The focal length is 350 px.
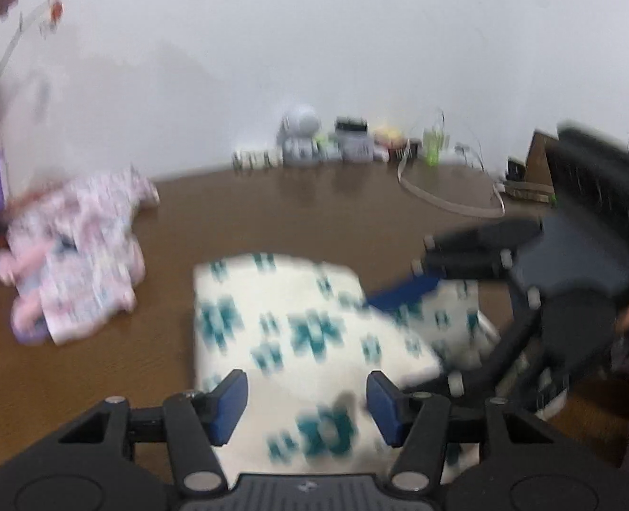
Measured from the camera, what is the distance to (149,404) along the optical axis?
7.86 inches

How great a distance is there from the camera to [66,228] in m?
0.313

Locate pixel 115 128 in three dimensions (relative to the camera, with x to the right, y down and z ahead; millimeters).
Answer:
(-375, -254, 569)

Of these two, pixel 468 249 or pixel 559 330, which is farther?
pixel 468 249

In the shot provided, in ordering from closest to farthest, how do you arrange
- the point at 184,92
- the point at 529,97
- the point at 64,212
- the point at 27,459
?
the point at 27,459 → the point at 64,212 → the point at 184,92 → the point at 529,97

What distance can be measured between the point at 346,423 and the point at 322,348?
4.2 centimetres

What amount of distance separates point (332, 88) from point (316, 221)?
51.2 cm

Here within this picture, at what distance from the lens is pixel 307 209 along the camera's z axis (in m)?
0.522

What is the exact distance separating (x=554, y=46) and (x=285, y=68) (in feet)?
3.911

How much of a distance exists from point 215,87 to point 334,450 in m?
0.708

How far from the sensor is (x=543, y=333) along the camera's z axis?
0.139 metres

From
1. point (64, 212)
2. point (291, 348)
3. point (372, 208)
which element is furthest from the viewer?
point (372, 208)

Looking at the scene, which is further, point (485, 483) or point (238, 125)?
point (238, 125)

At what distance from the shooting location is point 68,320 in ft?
0.793

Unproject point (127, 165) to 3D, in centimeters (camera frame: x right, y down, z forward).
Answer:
(-36.6, -18.6, 61.5)

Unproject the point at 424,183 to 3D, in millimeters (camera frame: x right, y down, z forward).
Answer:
(232, -156, 719)

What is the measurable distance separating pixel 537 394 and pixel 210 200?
0.513 m

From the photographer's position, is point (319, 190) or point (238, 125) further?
point (238, 125)

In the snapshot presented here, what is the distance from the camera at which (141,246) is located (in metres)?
0.392

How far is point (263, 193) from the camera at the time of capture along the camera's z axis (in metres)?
0.578

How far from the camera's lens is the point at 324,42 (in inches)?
29.56

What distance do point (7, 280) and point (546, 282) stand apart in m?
0.506

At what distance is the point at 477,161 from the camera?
1.012 meters
